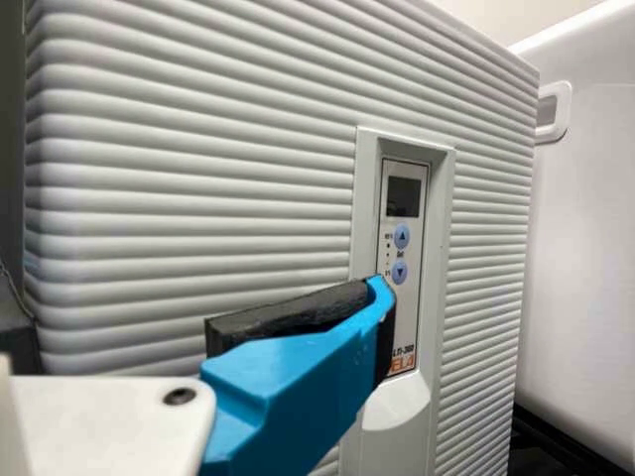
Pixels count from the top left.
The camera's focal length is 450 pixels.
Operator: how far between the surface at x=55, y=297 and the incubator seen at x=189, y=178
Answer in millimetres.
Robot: 54 mm
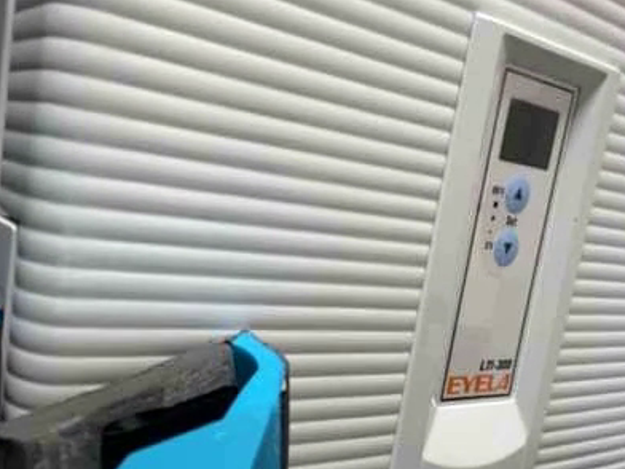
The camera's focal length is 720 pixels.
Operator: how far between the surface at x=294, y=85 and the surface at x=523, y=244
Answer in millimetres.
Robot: 108 mm
